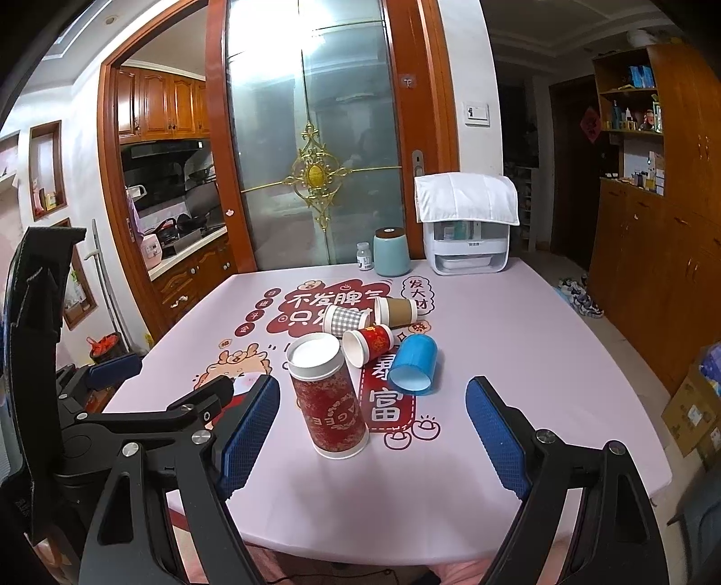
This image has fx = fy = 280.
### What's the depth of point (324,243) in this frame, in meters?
1.036 meters.

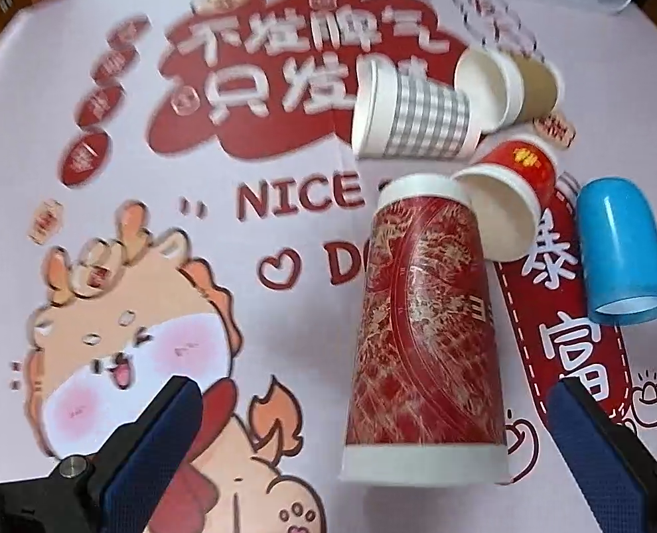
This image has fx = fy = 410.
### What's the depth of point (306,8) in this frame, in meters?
0.408 meters.

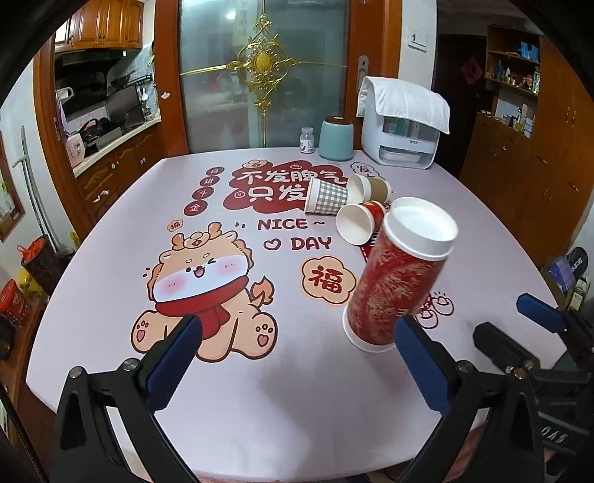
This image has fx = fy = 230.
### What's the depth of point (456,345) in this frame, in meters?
0.250 meters.

